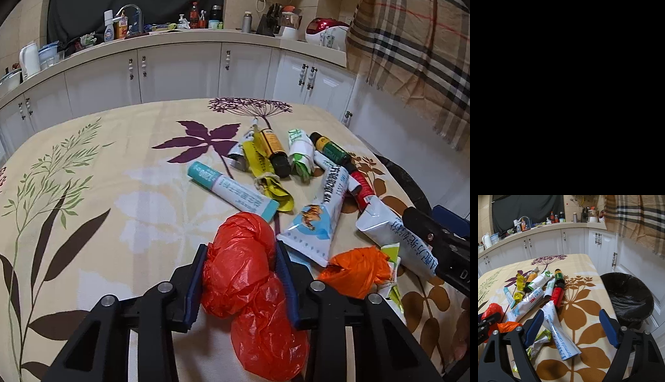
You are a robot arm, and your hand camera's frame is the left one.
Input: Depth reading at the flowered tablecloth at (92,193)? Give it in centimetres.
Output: Approximately 16.9 cm.
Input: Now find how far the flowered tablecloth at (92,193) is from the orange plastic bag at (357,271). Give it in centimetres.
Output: It's about 23.8 cm.
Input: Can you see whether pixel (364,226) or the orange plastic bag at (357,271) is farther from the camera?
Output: Pixel (364,226) is the more distant one.
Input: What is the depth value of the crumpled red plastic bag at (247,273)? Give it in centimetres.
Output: Somewhere near 8.4 cm.
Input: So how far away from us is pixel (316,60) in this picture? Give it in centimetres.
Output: The depth is 70.5 cm.
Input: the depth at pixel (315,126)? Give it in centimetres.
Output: Roughly 31.7 cm.
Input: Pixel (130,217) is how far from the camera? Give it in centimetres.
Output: Close to 15.5 cm.
